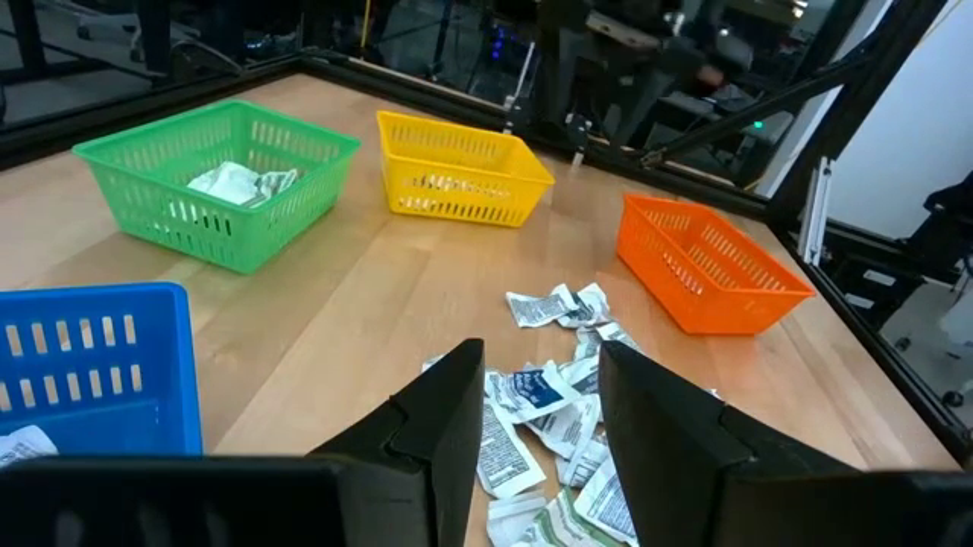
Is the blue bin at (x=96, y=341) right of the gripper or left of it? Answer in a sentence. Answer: Relative to the gripper, the blue bin at (x=96, y=341) is on the left.
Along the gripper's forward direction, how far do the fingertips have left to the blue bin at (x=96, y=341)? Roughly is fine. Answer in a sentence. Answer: The approach-axis offset between the TCP and the blue bin at (x=96, y=341) is 8 cm.
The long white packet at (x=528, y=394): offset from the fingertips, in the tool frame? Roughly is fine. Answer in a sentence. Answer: In the gripper's frame, the offset from the fingertips to the long white packet at (x=528, y=394) is 1 cm right, 10 cm down and 14 cm forward.
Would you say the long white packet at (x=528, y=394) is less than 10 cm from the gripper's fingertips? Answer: nope
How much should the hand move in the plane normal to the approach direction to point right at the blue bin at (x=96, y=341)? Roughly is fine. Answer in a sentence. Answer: The in-plane displacement from the gripper axis to the blue bin at (x=96, y=341) amounts to 17 cm left and 4 cm down.
